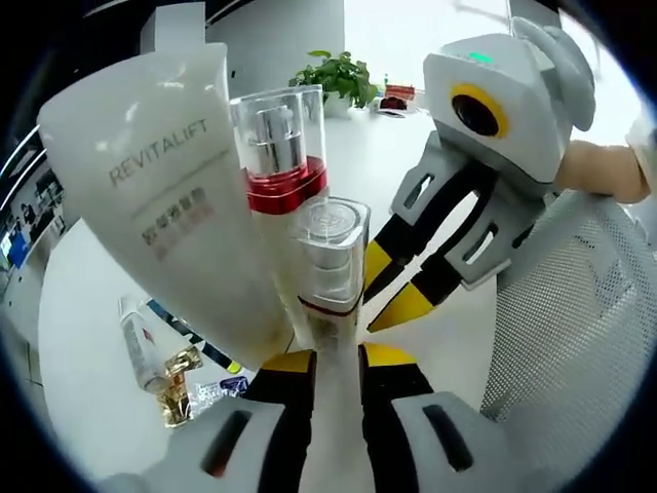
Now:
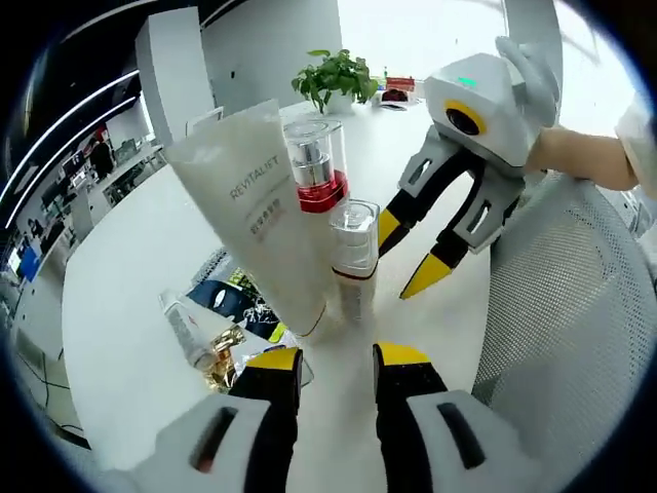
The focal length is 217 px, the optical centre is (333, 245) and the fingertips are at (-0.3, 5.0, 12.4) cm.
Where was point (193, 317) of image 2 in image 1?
[149, 331]
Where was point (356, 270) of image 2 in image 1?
[331, 303]
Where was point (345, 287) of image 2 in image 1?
[317, 321]
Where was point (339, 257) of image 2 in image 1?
[307, 283]
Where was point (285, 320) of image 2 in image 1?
[233, 356]
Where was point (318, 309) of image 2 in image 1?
[282, 342]
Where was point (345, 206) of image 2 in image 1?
[319, 207]
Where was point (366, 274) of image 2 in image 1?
[344, 310]
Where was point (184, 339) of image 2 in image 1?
[135, 356]
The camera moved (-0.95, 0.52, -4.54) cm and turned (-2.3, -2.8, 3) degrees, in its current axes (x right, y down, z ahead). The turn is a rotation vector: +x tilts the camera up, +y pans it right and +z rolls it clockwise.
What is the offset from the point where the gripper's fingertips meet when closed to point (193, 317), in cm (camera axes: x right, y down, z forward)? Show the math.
Same point in image 1: (149, 331)
Lens distortion: too large to triangulate
Depth ≈ 21.1 cm
Right of the camera ≈ -16.9 cm
Down from the camera ≈ 8.6 cm
From the fingertips = (right, down, depth) - fingertips = (-16.9, 8.6, 21.1) - (-0.3, 5.0, 12.4) = (-16.6, 3.6, 8.7) cm
Would the fingertips close on that exact spot? no
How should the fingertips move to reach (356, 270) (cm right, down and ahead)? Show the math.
Same point in image 1: (331, 303)
Lens distortion: small
Without the rotation = (331, 303) rotated by (2.3, 2.8, -3) degrees = (344, 294)
Parallax in y = 294 - 270 = 24 px
Pixels from centre = 294 - 245 = 49 px
Depth = (focal length × move down - pixels from centre × move ahead) / parallax = (217 × 0.52 - 49 × (-4.54)) / 24 = (112.84 - (-222.46)) / 24 = 335.3 / 24 = 14.0 cm
Right of the camera = (x - centre x) × depth / focal length = (356 - 333) × 14.0 / 217 = 1.5 cm
Down from the camera = (y - centre y) × depth / focal length = (270 - 245) × 14.0 / 217 = 1.6 cm
From the fingertips = (right, down, depth) - fingertips = (1.5, 1.6, 14.0) - (-0.3, 5.0, 12.4) = (1.8, -3.4, 1.6) cm
Would the fingertips close on that exact spot? no
